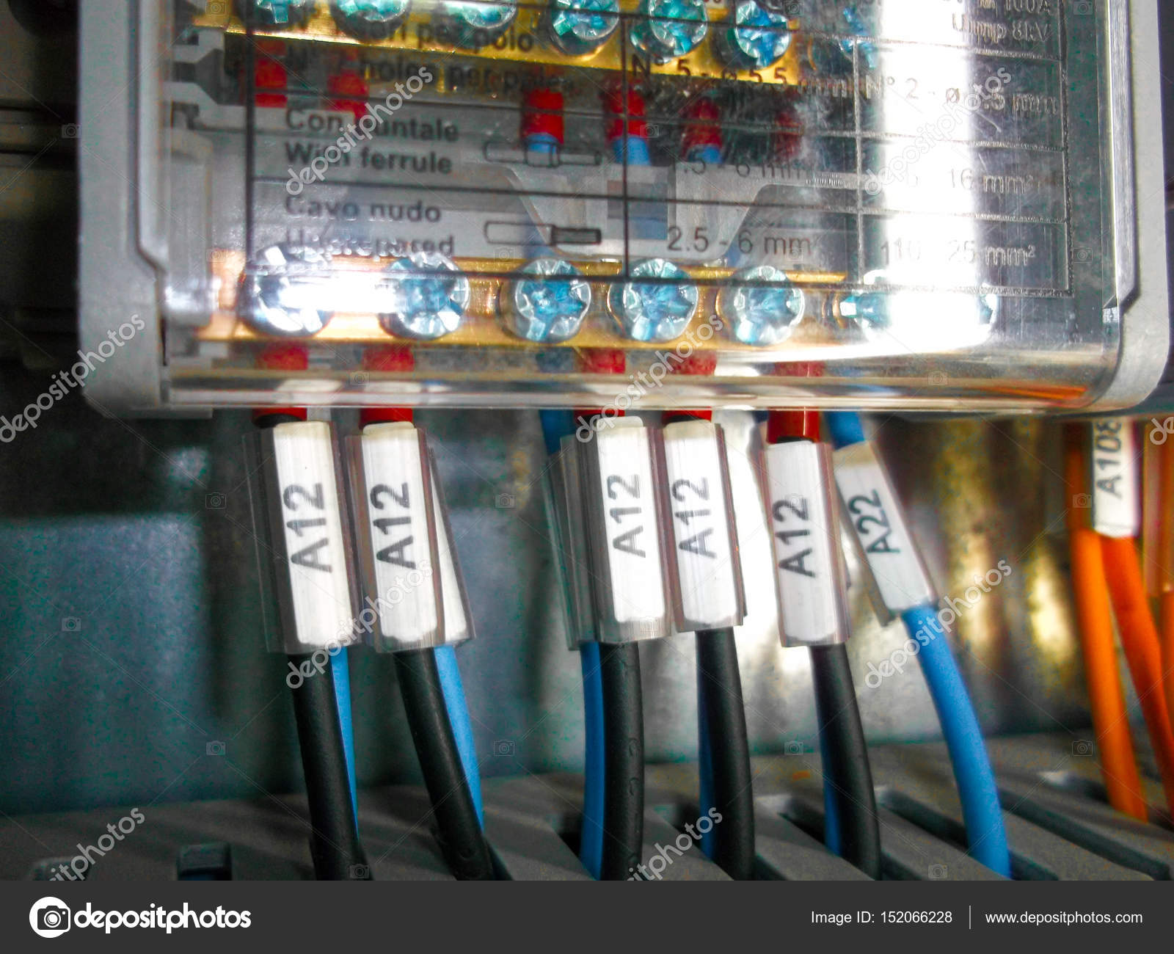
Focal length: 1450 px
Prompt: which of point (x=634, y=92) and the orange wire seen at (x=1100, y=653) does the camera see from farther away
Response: The orange wire seen at (x=1100, y=653).

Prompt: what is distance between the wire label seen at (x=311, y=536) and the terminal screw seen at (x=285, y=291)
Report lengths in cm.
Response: ~2.1 cm.

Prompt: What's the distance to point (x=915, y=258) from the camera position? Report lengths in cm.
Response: ~13.0 cm.

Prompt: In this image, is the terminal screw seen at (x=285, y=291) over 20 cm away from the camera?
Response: No.

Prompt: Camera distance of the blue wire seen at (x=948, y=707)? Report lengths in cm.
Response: ~13.7 cm.

